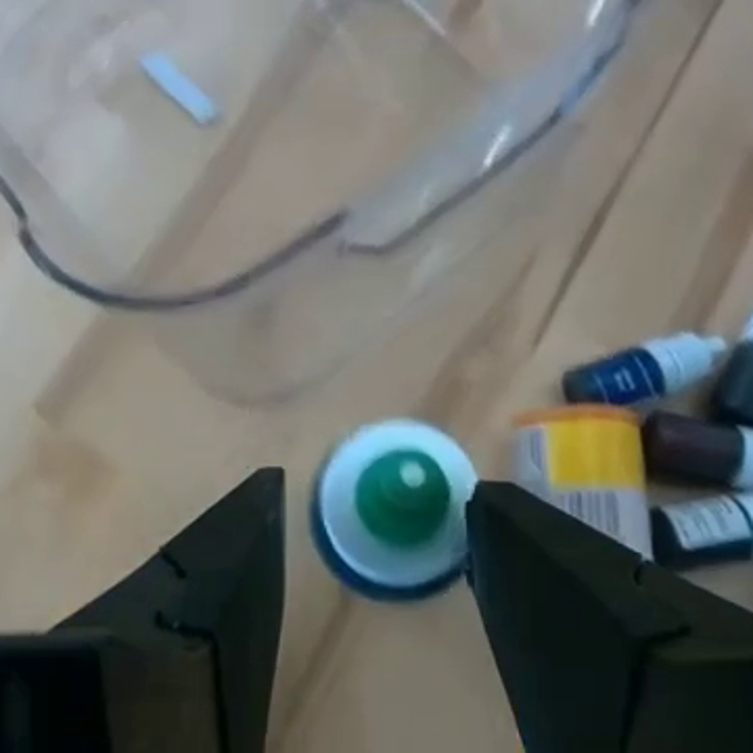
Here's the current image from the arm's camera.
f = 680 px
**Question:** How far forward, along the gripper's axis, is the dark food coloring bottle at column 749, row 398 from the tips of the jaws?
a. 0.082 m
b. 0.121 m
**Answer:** a

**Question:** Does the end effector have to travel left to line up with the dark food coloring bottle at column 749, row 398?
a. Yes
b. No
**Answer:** b

